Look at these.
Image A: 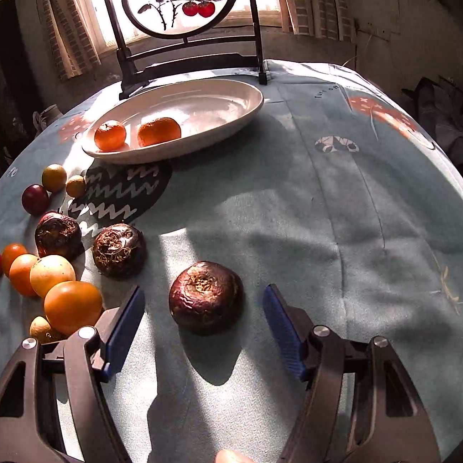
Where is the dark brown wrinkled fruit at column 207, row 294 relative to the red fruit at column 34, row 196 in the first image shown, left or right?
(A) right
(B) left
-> A
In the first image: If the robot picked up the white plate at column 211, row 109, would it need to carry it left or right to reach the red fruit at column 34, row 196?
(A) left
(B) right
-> A
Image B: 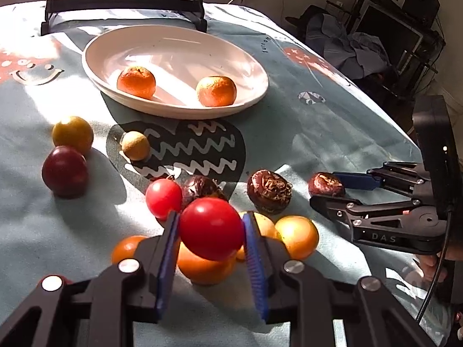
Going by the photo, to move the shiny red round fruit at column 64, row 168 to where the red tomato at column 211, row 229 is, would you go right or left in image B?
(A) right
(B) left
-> A
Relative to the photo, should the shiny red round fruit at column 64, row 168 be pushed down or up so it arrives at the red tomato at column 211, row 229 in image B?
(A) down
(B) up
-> A
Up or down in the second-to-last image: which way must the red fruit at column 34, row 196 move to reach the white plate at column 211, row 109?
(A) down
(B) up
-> B
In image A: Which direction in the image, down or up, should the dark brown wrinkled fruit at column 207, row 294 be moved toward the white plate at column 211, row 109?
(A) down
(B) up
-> B
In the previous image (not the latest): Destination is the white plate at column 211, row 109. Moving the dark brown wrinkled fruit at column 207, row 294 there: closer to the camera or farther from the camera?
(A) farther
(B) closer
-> A
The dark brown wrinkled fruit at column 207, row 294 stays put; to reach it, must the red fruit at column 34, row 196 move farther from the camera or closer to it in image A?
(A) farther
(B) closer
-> B
